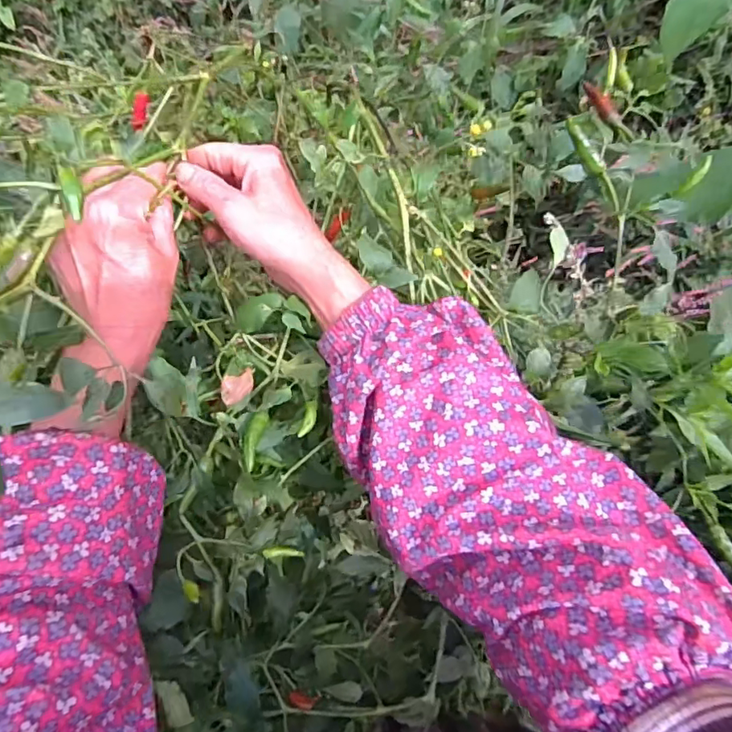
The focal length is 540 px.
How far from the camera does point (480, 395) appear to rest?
0.313 meters

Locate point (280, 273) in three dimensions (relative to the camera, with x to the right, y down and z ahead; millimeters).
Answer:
(-54, -58, 335)

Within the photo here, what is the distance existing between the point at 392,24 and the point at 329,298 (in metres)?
0.539

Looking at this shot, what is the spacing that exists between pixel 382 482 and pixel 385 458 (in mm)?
14

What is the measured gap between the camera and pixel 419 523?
311mm

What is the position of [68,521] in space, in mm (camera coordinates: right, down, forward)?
(-142, 74, 257)

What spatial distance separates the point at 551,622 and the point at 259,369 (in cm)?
23.3

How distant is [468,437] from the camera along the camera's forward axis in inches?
11.87

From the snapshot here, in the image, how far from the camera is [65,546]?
0.255 m

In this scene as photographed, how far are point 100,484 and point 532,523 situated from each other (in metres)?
0.226

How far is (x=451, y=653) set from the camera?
15.28 inches

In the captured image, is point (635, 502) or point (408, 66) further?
point (408, 66)

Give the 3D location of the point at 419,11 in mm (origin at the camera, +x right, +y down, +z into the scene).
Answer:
(80, -527, 801)

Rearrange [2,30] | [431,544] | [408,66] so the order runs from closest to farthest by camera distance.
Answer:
1. [431,544]
2. [408,66]
3. [2,30]

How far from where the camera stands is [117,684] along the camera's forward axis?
0.259 meters

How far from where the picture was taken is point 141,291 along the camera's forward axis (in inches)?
12.06

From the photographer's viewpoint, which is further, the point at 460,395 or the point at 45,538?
the point at 460,395

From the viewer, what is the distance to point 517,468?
29.8 centimetres

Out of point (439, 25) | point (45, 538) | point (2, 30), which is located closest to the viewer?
point (45, 538)

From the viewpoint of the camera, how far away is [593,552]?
0.841 feet

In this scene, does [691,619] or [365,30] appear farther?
[365,30]

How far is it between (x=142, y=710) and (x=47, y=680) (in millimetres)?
56

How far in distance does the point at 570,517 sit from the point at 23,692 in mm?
271
